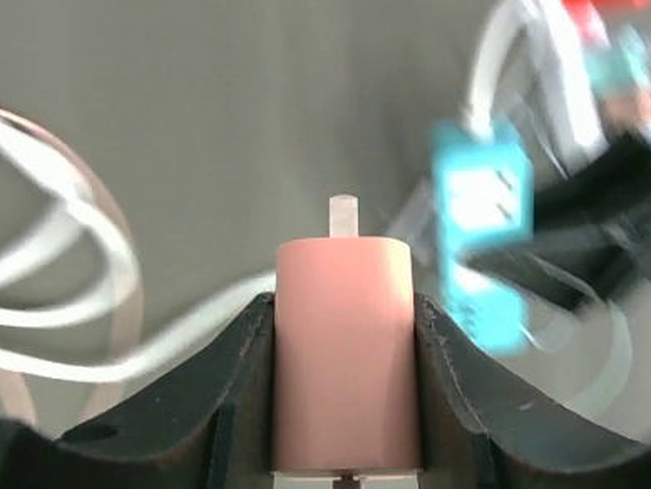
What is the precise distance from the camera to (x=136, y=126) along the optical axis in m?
0.35

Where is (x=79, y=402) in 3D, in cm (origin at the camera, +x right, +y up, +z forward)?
(-12.5, -8.1, 33.8)

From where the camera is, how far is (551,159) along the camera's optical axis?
1.904 ft

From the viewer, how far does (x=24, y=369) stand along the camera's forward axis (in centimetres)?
31.7

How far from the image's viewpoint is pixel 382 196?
45.8 centimetres

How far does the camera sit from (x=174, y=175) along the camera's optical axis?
36.3 cm

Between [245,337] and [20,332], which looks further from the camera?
[20,332]

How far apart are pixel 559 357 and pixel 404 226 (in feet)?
0.79

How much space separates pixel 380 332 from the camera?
11.8 centimetres

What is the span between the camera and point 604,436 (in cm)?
7.0

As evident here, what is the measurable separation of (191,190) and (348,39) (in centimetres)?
15.3

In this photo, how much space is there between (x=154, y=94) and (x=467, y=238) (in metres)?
0.19

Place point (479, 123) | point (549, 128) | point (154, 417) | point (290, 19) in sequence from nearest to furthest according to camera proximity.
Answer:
point (154, 417)
point (290, 19)
point (479, 123)
point (549, 128)

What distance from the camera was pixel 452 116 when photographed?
0.50m

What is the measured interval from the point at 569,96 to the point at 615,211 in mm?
213

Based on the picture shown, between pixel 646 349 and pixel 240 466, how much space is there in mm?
728

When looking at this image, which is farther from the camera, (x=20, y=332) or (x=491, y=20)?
(x=491, y=20)

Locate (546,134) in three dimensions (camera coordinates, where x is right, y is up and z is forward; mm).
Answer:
(197, 98, 574)

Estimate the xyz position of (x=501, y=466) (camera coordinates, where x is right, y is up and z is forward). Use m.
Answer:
(0.017, -0.021, 0.063)

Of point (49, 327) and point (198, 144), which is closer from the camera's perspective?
point (49, 327)

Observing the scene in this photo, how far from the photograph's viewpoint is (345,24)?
428 mm

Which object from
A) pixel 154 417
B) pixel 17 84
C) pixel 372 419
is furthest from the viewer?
pixel 17 84
